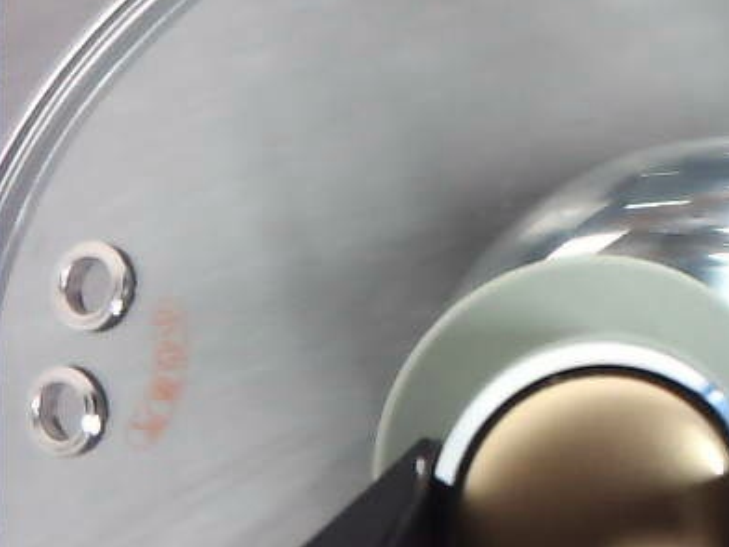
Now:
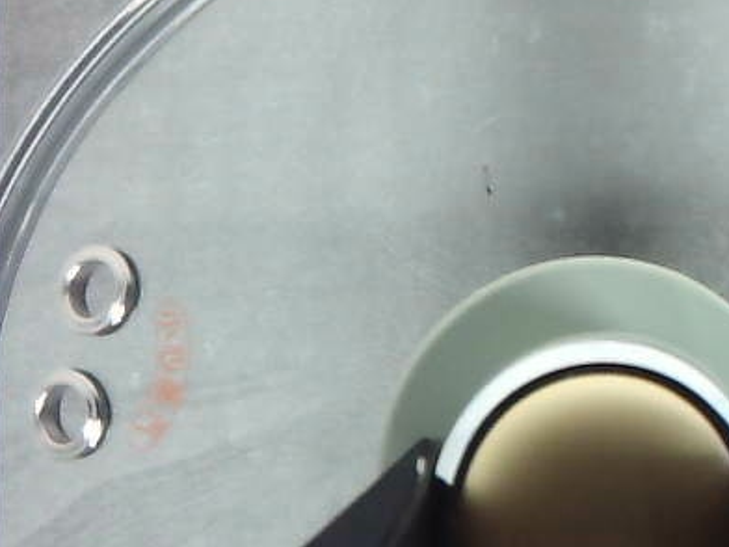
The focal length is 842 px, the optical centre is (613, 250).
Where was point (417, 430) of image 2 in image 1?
on the gripper
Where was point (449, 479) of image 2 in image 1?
on the gripper
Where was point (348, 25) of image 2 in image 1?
out of view
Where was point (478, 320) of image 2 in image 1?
moved
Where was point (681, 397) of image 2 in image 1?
moved
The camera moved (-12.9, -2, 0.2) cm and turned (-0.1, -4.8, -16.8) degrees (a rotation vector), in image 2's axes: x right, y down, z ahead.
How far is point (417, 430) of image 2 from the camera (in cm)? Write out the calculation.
Same point in image 1: it moves with the camera, so can't triangulate
Estimated depth ≈ 12.4 cm
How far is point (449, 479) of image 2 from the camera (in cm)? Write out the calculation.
Same point in image 1: it moves with the camera, so can't triangulate
Estimated depth ≈ 10.7 cm
